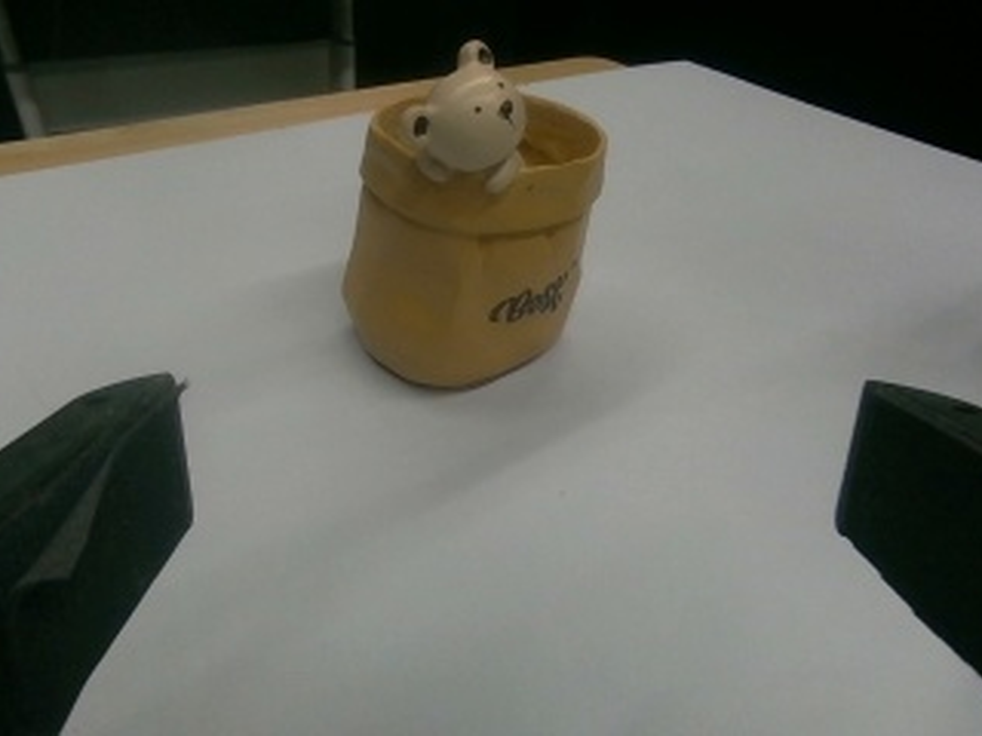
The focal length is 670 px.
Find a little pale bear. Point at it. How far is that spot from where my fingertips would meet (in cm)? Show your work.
Where the fingertips would meet: pixel (502, 413), depth: about 11.4 cm
Little pale bear: pixel (464, 111), depth: about 16.4 cm
Forward = object depth - fingertip depth = 16.4 - 11.4 = 5.0 cm
Right of the fingertips: about -0.5 cm
Down from the fingertips: about -7.1 cm
Total distance = sqrt(forward^2 + right^2 + down^2) = sqrt(5.0^2 + (-0.5)^2 + (-7.1)^2) = 8.7 cm
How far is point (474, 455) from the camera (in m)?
0.207
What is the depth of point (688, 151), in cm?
42.6
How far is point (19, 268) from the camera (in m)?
0.264
